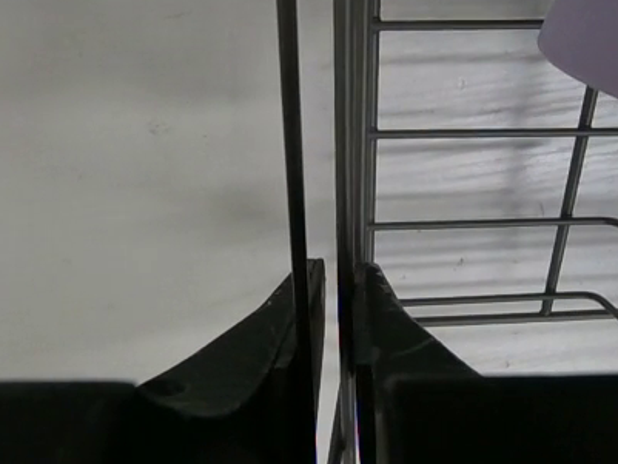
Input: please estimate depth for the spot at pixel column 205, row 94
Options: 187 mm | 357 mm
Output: 187 mm
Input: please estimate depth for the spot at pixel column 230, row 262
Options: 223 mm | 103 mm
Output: 223 mm
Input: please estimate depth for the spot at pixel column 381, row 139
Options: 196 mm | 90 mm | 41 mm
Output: 196 mm
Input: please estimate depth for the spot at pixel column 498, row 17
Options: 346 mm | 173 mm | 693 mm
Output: 173 mm
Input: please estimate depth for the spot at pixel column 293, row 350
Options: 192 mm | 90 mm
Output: 90 mm
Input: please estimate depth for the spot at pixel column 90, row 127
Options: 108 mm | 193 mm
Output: 193 mm
